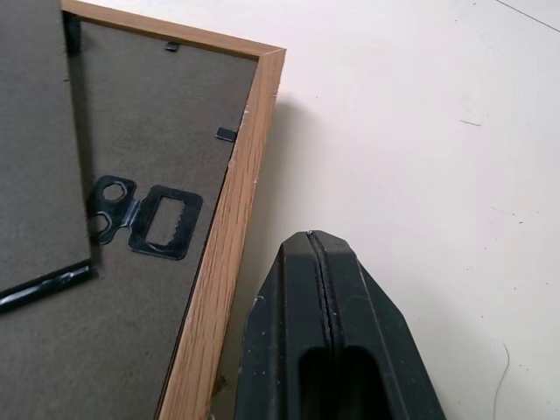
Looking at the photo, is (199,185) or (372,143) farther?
(372,143)

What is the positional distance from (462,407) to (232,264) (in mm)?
79

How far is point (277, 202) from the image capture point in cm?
13.3

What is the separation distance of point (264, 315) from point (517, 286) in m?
0.101

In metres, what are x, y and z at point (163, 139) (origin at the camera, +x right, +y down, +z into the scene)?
(-0.037, -0.023, 0.113)

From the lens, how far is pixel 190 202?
0.101 m

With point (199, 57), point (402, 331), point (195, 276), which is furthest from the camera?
point (199, 57)

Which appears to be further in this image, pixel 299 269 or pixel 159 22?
pixel 159 22

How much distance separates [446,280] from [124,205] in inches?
4.28

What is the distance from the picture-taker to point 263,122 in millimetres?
121

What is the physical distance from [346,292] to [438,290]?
0.222 ft

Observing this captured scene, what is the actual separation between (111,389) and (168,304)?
0.070ft

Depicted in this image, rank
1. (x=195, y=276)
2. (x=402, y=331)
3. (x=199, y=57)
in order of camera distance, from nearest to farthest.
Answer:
(x=402, y=331) < (x=195, y=276) < (x=199, y=57)

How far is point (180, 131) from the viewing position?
0.380ft

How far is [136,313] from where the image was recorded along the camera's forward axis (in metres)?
0.083

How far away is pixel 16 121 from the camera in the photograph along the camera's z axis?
107 millimetres

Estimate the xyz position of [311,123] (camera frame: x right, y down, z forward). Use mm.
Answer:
(16, -38, 154)

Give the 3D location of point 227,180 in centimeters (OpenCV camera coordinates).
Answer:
(-1.5, -0.9, 10.6)

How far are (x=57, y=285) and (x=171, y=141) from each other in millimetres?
54

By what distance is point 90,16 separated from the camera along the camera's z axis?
134 millimetres

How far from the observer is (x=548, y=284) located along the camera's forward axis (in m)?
0.119

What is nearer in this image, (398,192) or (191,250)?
(191,250)

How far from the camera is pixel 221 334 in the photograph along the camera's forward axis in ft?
0.274
